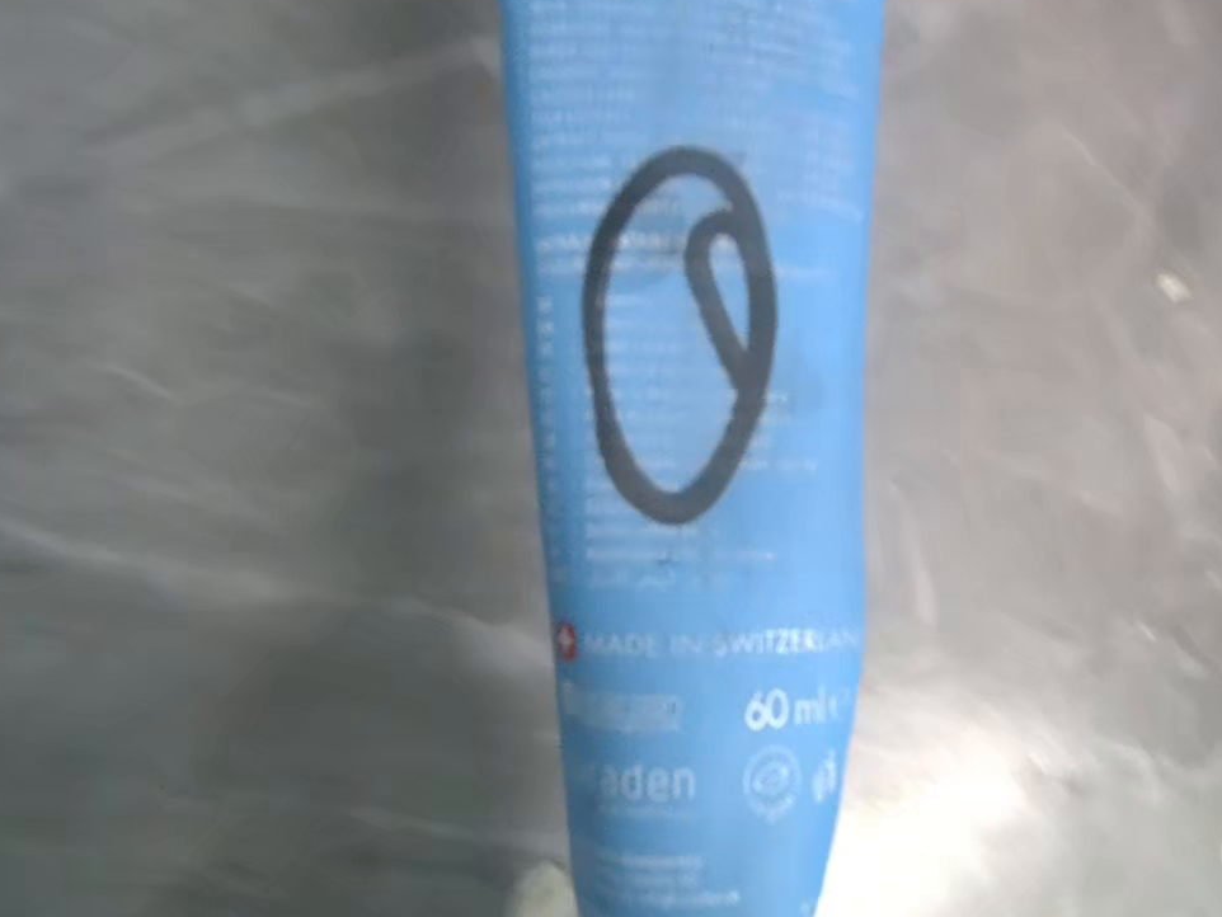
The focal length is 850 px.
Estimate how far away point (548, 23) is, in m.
0.08
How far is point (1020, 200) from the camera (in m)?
0.18
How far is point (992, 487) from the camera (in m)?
0.17
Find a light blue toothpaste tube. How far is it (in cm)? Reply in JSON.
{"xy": [698, 351], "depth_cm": 8.4}
